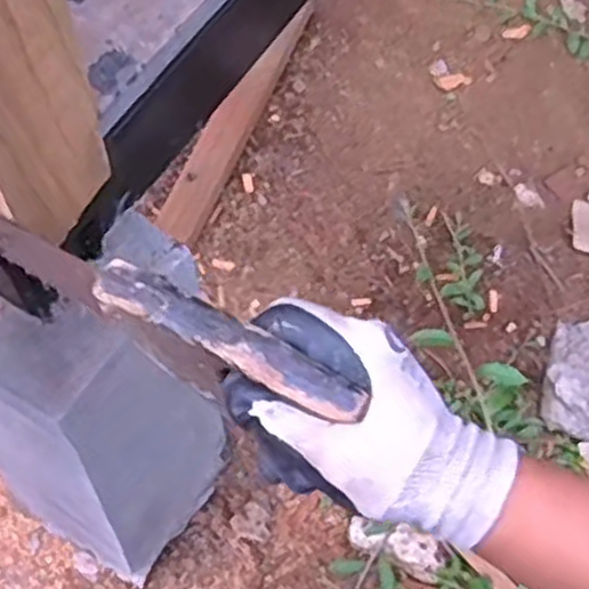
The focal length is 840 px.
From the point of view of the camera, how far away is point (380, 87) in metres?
1.681

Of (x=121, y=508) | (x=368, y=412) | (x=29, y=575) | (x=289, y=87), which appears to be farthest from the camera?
(x=289, y=87)

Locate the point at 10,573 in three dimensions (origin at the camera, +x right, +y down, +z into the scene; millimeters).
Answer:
(-403, 396, 1153)

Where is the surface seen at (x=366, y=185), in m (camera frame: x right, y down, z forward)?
(0.131, -0.197, 1.555)

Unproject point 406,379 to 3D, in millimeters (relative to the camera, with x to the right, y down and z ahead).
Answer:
(50, 38, 375)

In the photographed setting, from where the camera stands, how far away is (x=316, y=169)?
1.561 metres

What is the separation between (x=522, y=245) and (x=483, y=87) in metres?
0.388

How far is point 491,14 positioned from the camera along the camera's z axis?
182.1 centimetres

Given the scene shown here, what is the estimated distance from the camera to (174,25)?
558 mm

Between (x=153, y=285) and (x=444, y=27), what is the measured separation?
155.2 cm

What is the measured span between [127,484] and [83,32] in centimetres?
63.1

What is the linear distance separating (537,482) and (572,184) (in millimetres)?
1349

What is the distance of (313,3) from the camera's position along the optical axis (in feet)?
5.802

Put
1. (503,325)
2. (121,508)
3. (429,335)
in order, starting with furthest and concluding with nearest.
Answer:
(503,325), (429,335), (121,508)

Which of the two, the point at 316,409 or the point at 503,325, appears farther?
the point at 503,325

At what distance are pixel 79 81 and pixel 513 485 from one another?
28.1 centimetres

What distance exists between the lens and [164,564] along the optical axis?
118.6 centimetres

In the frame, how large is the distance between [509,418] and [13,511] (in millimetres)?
776

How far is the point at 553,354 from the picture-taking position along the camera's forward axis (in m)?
1.406

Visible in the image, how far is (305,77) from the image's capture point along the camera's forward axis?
1.691 m

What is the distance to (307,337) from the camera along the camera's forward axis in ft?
1.239

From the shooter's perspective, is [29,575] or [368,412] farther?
[29,575]

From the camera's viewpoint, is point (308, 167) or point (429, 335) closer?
point (429, 335)
